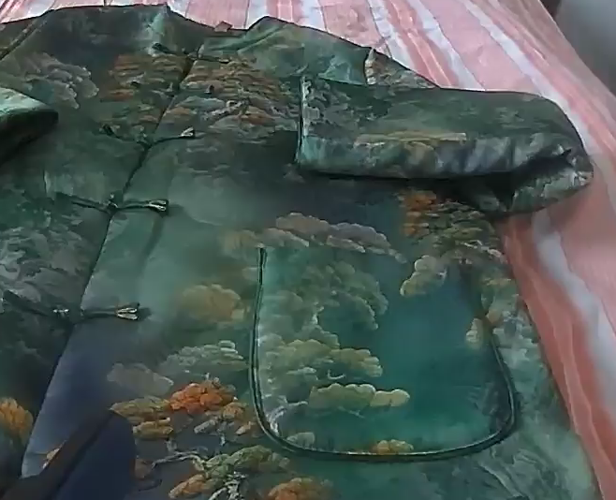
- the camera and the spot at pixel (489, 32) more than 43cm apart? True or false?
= True.
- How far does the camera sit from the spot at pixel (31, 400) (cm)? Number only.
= 25.1
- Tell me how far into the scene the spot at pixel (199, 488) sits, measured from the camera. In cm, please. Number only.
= 23.6
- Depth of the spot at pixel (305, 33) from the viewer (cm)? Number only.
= 62.7
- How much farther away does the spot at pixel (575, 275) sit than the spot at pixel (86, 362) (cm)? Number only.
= 15.8
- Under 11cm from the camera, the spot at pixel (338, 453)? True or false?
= False.
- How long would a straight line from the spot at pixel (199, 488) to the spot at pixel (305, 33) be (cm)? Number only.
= 52.6
